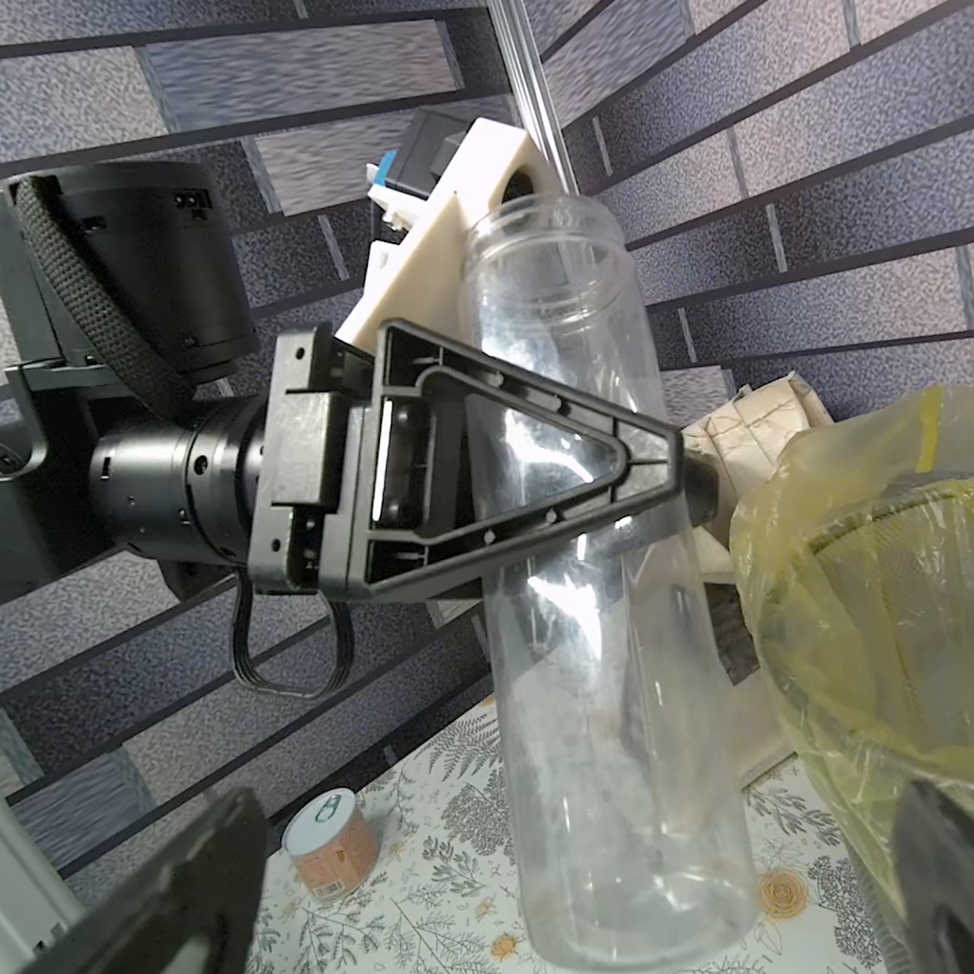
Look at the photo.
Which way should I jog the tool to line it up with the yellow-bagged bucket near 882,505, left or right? right
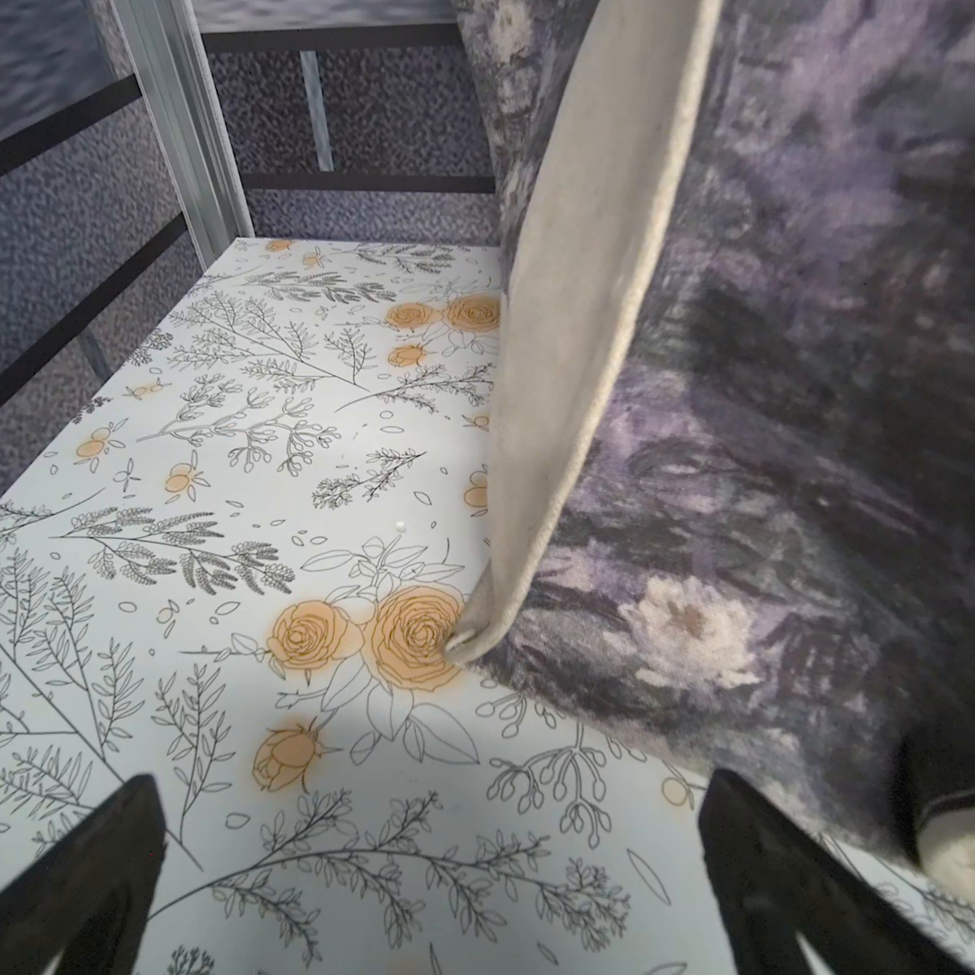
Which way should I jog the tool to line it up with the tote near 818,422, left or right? right
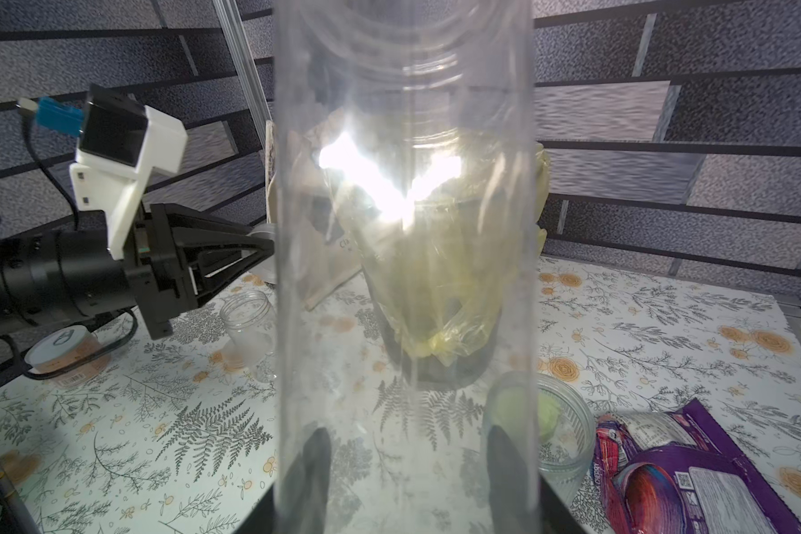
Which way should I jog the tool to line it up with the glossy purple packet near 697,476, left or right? right
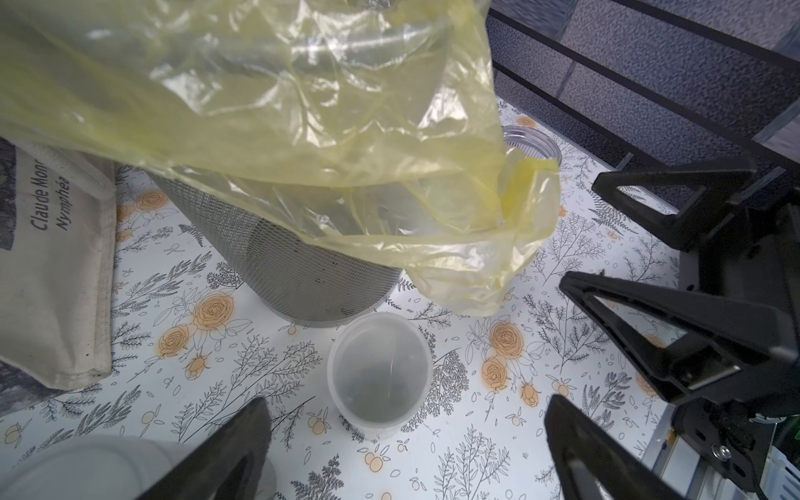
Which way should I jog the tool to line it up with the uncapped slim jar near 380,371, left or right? left
